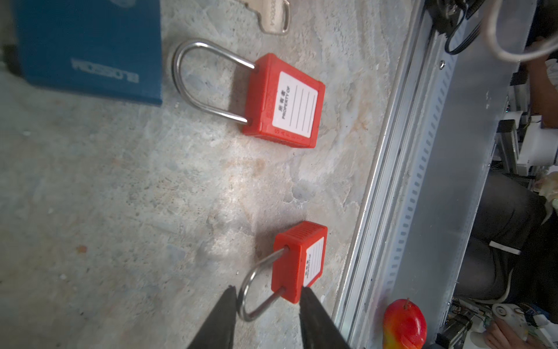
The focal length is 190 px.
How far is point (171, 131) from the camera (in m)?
0.097
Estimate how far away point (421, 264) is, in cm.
34.3
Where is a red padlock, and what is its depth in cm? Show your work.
Location: (285, 95)
Endpoints: (172, 71), (321, 110)
Apparent size = √((321 - 172)² + (110 - 71)²) = 154 px
Actual size ≈ 8.4 cm
Distance = focal length × actual size / apparent size = 190 × 8.4 / 154 = 10.4 cm
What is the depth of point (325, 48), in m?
0.143
